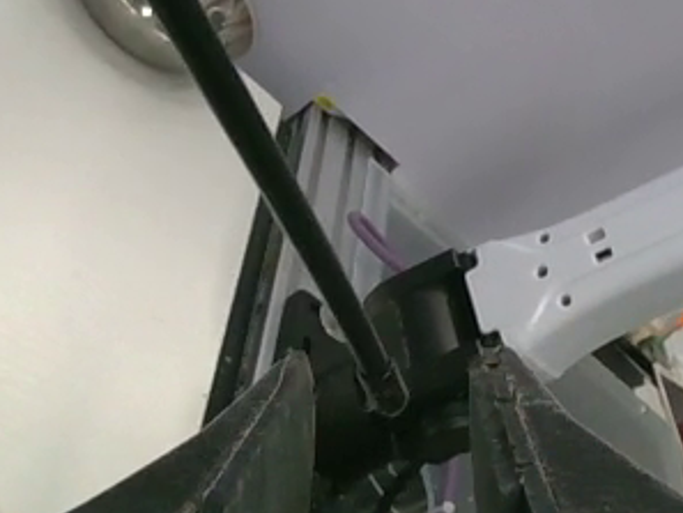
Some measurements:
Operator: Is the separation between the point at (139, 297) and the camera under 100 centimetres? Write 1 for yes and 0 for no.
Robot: 1
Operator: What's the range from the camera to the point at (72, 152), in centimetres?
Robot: Close to 50.5 centimetres.
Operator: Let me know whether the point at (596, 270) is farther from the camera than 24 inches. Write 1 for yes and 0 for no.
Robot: 0
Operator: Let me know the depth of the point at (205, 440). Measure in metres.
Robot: Maybe 0.104 metres.
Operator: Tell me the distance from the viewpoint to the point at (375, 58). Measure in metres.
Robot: The depth is 0.703 metres.
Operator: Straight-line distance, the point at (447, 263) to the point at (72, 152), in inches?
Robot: approx 8.5 inches
